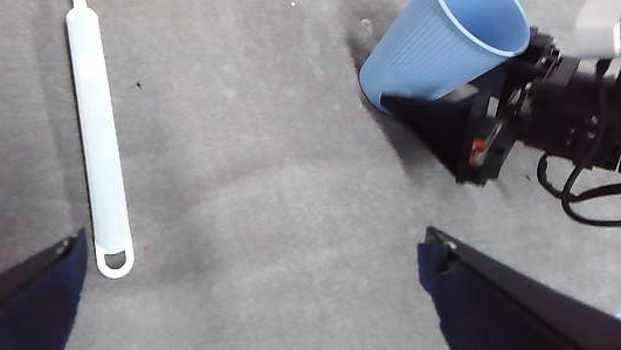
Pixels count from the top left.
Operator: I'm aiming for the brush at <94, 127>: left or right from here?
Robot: Left.
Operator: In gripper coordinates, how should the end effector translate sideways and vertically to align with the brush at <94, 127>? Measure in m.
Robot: 0.091 m to the left, 0.026 m down.
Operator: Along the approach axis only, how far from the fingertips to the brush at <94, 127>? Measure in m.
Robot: 0.167 m.
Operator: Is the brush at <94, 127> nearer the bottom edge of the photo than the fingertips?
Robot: No.
